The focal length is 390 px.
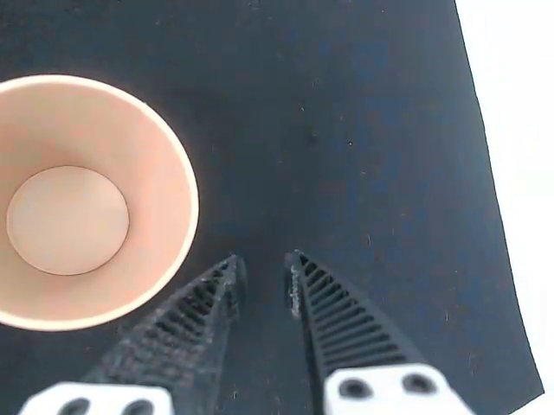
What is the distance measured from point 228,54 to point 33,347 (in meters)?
0.199

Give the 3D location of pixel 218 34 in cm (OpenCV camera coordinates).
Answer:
(-3.4, -10.6, 25.0)

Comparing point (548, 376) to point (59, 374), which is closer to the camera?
point (59, 374)

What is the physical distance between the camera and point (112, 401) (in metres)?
0.074

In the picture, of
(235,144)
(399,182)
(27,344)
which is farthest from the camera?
(399,182)

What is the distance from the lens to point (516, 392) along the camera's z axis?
1.108 ft

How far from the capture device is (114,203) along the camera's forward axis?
21.6 centimetres

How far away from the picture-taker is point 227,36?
25.2 centimetres

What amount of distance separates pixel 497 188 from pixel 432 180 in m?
0.077

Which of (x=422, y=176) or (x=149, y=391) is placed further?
(x=422, y=176)

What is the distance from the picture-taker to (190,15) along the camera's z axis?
242 millimetres

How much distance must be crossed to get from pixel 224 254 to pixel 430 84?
228 mm

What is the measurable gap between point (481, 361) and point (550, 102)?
0.272m

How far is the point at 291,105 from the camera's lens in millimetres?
271

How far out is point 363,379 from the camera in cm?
7.8

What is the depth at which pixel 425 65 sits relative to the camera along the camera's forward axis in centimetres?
33.1

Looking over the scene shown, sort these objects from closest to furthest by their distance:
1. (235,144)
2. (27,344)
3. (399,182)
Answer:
(27,344)
(235,144)
(399,182)

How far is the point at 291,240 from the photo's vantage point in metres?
0.263

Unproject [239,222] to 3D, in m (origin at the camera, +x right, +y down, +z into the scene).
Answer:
(-0.021, 0.013, 0.248)

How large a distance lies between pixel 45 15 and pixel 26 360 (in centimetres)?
17.7

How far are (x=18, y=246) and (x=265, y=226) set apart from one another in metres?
0.135

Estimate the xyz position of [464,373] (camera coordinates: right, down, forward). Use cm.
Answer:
(15.3, 13.6, 31.4)

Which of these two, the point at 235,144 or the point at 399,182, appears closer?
the point at 235,144
